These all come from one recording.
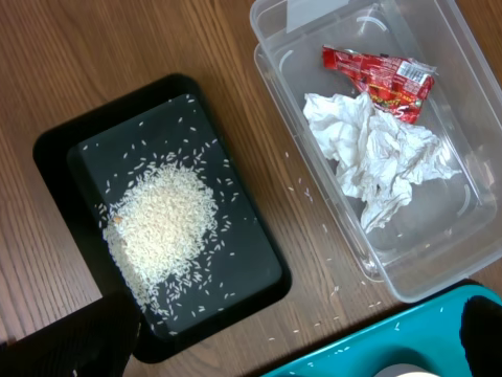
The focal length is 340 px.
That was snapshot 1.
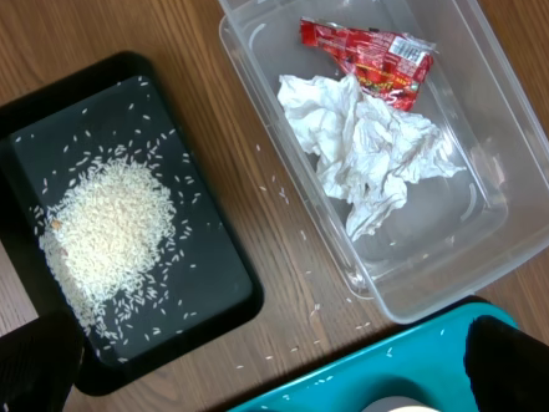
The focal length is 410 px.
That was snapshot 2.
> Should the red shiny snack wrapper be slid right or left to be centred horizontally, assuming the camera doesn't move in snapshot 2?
left
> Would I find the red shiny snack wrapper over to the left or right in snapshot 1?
right
